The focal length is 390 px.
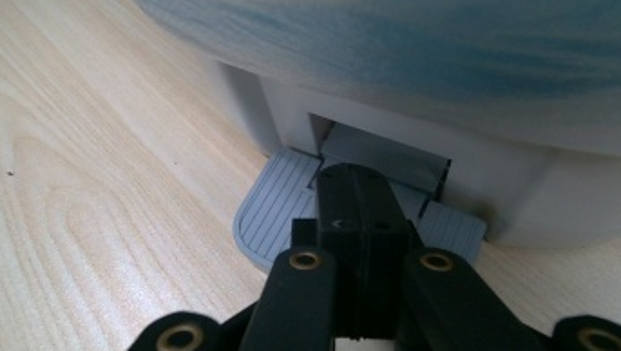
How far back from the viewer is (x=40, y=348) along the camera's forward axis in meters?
0.117

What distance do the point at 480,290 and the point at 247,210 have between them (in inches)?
2.12

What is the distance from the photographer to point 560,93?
4.7 cm

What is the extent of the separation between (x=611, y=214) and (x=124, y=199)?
0.475 feet

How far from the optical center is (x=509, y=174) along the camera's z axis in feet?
0.268

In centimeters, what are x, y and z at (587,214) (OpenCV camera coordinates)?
(6.2, 0.9, 8.7)

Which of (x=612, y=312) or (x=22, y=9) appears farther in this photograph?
(x=22, y=9)

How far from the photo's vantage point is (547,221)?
0.093 m

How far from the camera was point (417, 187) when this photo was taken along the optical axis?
0.313 ft

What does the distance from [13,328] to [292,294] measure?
112mm

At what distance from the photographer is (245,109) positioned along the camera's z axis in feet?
0.364

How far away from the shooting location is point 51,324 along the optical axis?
0.120 m

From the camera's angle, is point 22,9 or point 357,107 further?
point 22,9

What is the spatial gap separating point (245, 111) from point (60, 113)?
4.31 inches

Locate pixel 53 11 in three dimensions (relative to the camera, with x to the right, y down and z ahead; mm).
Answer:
(-144, -92, 216)

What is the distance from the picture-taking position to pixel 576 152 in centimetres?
6.4

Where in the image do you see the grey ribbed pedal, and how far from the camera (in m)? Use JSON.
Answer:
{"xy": [274, 205], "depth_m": 0.095}

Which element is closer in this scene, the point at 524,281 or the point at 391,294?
the point at 391,294
